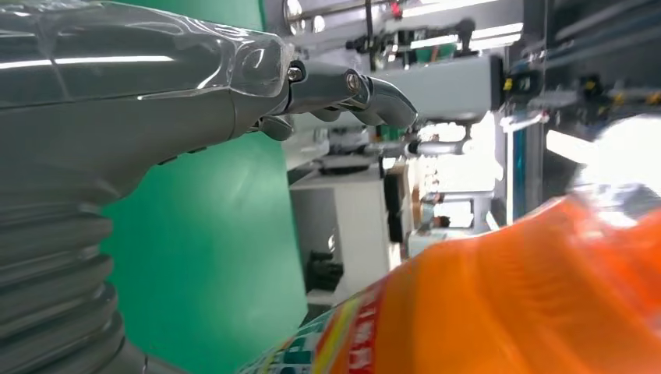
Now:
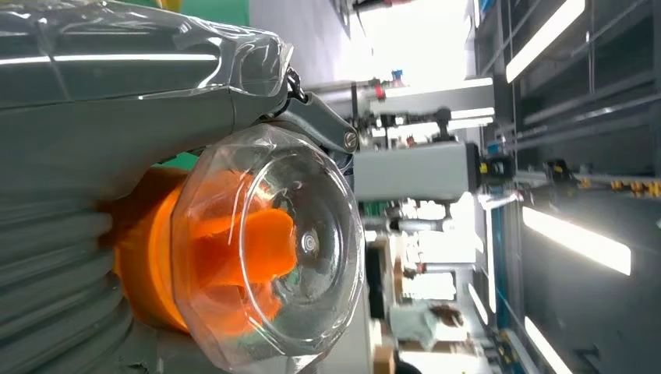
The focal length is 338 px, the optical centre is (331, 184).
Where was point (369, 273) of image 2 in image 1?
[388, 198]
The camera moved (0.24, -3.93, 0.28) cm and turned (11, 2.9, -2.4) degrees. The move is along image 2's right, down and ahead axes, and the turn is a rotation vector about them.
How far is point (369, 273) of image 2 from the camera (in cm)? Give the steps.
In image 1: (388, 198)
Lens distortion: small
Without the rotation = (388, 198) rotated by (-11, -2.9, 2.4) degrees = (370, 266)
Disparity in y = 266 - 273 = -7 px, too small to triangulate
Depth ~ 255.4 cm
